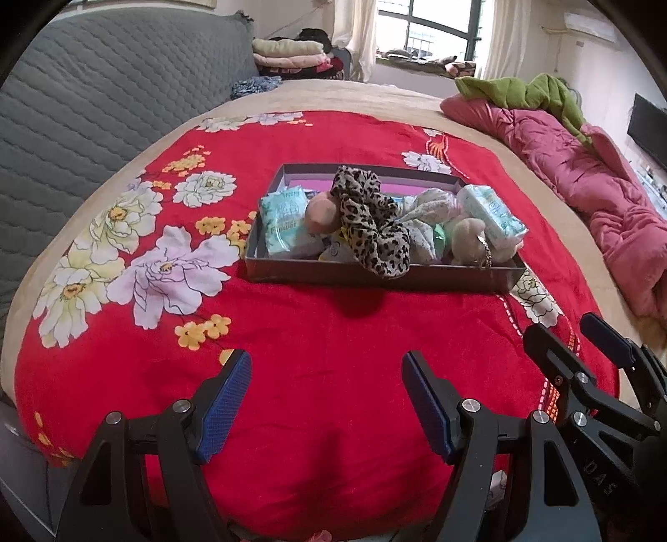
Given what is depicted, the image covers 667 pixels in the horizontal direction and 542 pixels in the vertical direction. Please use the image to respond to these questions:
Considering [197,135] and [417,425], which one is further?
[197,135]

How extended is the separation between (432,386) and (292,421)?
11.9 cm

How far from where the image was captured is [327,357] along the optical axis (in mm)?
201

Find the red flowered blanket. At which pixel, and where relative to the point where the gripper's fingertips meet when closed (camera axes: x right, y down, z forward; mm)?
[325, 333], offset (-3, 5, 83)

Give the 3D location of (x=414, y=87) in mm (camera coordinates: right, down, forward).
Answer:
(920, -2140, 2049)

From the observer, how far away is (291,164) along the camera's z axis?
1.210 ft

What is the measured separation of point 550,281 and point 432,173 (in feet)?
0.85

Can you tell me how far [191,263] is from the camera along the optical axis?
0.25m

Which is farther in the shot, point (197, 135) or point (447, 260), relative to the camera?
point (197, 135)

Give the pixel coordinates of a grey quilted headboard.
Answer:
(84, 96)

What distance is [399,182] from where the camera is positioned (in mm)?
388

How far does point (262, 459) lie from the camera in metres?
0.14

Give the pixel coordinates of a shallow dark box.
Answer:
(373, 279)

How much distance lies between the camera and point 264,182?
36.7 cm

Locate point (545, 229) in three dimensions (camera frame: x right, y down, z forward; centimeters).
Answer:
(40.4, -10.6, 34.5)

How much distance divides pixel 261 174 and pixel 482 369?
15.97 inches

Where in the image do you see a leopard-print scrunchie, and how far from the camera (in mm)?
(370, 225), 208 mm

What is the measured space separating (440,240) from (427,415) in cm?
20.5

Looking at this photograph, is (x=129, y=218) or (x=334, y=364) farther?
(x=129, y=218)

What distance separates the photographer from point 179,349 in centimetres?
18.7

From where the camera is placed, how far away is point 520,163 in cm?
61.9
